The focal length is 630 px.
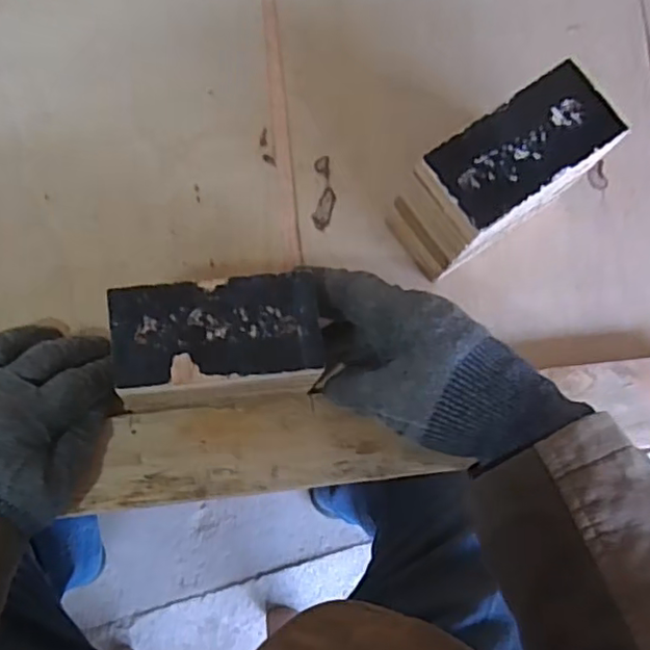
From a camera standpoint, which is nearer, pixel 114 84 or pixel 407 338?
pixel 407 338

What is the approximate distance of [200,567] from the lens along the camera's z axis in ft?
3.133

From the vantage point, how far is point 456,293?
48.8 centimetres

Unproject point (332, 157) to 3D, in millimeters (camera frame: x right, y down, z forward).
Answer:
(2, -122, 495)

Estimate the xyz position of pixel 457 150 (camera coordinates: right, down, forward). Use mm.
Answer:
(76, -103, 411)

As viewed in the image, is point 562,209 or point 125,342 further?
point 562,209

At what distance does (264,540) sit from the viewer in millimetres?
986

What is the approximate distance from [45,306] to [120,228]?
7.9cm

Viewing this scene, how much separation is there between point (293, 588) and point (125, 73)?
2.586 ft

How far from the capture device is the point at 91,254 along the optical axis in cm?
44.1

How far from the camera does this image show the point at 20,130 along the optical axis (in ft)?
1.507

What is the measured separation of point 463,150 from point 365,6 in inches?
7.50

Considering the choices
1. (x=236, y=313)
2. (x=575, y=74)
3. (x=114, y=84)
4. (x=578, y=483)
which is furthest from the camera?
(x=114, y=84)

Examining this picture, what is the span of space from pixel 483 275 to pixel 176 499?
27.7 centimetres

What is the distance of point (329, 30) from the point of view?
1.712ft

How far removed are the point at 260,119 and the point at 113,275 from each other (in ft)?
0.537

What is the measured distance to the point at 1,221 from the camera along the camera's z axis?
43.8 centimetres

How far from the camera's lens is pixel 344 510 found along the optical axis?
844 millimetres

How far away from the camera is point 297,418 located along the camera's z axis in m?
0.420

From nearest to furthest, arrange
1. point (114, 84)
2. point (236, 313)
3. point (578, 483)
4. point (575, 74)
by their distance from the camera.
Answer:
point (578, 483), point (236, 313), point (575, 74), point (114, 84)

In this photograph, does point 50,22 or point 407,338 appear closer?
point 407,338

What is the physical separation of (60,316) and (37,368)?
0.224 feet

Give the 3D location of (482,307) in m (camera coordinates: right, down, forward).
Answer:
(0.112, -0.010, 0.490)
